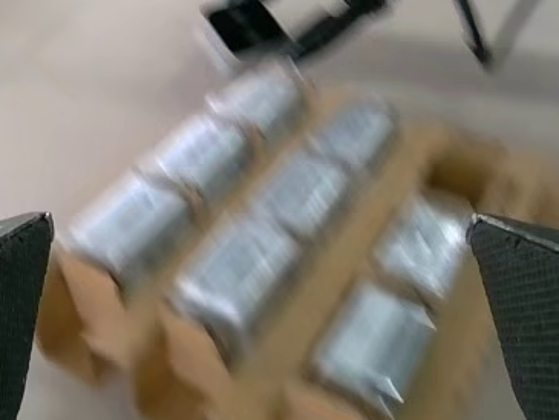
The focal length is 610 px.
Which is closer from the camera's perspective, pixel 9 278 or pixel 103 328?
pixel 9 278

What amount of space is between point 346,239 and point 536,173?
92 millimetres

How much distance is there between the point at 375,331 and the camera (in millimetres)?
187

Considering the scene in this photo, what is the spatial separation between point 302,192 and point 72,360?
102 mm

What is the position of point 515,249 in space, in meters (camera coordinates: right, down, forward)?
(0.034, 0.006, 0.094)

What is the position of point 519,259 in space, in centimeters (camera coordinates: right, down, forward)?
(3.5, 0.7, 9.3)

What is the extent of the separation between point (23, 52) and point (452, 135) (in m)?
0.263

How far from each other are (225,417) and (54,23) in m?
0.325

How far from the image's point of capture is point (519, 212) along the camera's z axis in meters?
0.247

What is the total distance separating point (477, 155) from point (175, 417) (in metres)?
0.167

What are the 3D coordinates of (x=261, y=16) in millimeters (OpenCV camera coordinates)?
(-11, -116, 360)

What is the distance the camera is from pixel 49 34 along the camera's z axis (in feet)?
1.270

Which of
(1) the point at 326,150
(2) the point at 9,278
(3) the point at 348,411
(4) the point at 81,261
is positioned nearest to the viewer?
(2) the point at 9,278

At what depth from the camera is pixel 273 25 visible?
0.360 m

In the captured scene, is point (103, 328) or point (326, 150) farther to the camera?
point (326, 150)

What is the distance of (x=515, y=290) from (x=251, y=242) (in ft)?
0.390

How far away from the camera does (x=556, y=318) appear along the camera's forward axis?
8.4 cm

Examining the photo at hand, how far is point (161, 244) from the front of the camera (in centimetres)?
21.5

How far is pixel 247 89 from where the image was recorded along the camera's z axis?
0.915 feet

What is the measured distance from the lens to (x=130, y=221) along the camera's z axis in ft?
0.687

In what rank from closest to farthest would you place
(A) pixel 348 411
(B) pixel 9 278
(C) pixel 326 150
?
(B) pixel 9 278 < (A) pixel 348 411 < (C) pixel 326 150

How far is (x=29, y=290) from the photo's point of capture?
8.9 cm
